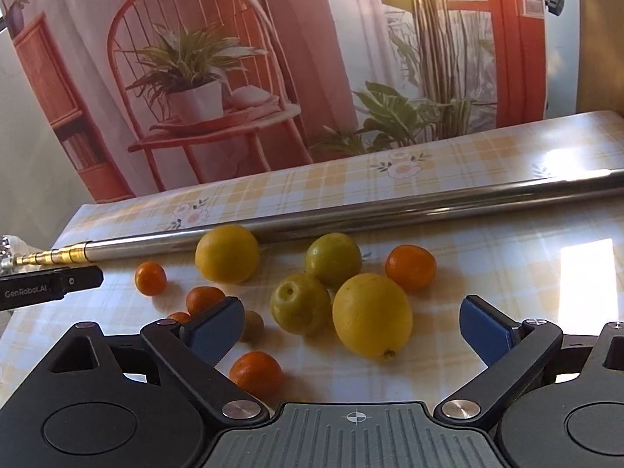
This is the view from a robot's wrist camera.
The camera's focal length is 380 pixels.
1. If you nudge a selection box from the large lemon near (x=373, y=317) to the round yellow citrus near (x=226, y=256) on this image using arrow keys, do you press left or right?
left
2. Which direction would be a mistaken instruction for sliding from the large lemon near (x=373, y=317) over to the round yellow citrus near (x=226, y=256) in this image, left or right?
right
